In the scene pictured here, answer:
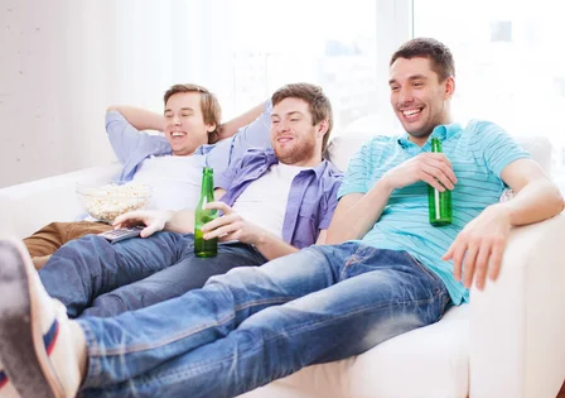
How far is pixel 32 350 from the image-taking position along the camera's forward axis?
121cm

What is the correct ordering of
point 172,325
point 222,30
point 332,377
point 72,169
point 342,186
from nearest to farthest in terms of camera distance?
point 172,325 < point 332,377 < point 342,186 < point 222,30 < point 72,169

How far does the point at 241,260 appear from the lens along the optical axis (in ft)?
7.37

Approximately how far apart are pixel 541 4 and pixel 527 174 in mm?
900

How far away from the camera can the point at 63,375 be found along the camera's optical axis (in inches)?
48.9

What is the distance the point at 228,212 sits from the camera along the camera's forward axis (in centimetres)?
217

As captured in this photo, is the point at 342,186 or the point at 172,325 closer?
the point at 172,325

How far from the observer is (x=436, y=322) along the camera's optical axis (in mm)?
1883

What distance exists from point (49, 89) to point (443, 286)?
2.55 meters

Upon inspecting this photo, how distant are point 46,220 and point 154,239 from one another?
0.53m

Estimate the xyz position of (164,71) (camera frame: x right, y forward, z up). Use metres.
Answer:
(-0.51, 3.30, 0.55)

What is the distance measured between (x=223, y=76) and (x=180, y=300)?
1.77 metres

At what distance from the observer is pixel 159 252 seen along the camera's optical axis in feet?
7.57

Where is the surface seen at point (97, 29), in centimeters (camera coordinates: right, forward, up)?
(-82, 341, 75)

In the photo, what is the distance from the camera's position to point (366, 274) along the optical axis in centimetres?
186

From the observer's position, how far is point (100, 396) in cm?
132

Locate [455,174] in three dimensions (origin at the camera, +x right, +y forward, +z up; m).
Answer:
(0.47, 2.11, 0.07)

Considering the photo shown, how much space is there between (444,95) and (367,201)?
387 mm

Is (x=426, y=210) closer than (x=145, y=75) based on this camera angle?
Yes

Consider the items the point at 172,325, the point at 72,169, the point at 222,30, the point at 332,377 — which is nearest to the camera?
the point at 172,325

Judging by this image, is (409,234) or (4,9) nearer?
(409,234)

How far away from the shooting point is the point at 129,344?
1.36m

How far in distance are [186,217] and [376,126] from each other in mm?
725
